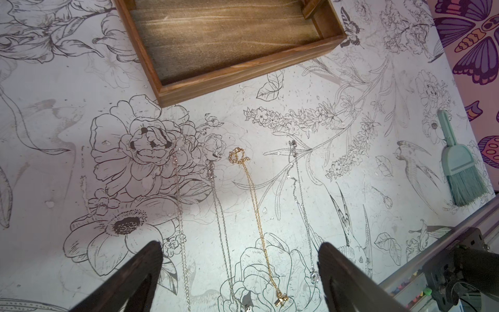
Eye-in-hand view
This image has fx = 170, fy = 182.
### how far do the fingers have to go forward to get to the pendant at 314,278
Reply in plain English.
Only counting the approach direction, the pendant at 314,278 is forward of the fingertip plane by 7.4 centimeters.

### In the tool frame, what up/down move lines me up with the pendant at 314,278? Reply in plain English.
The TCP, moving up or down in the end effector's frame to center on the pendant at 314,278, needs to go 15.7 centimeters down.

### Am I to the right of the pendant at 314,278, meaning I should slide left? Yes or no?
no

